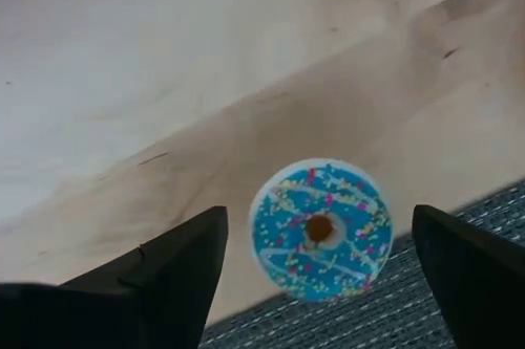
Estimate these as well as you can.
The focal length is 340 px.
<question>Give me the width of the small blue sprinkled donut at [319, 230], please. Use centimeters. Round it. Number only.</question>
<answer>4</answer>
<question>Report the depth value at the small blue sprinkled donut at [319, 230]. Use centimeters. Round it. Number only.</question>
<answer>11</answer>
